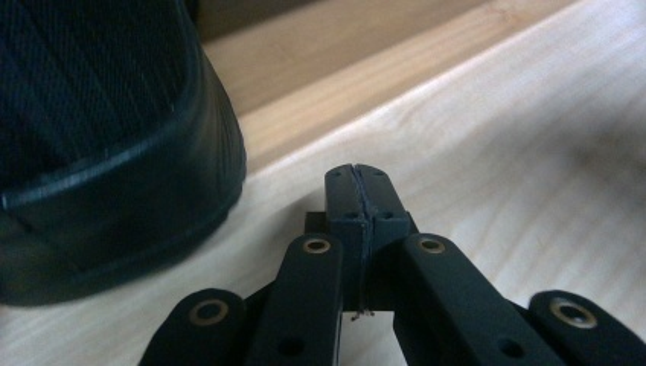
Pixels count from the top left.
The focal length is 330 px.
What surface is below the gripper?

Pale wood with visible grain

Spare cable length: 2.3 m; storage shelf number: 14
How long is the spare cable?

The spare cable is 2.3 m long.

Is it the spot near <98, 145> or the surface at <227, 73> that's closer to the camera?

the spot near <98, 145>

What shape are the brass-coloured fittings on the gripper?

They are round rings with a hole in the middle.

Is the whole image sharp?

No, the image looks somewhat soft, especially towards the edges.

